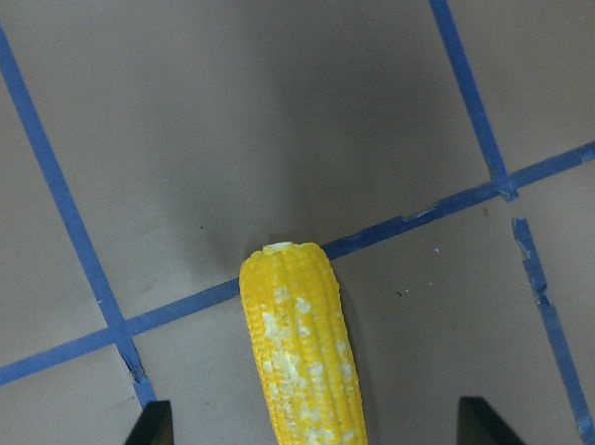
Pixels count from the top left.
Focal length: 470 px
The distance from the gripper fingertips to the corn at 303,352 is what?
Approx. 65 millimeters

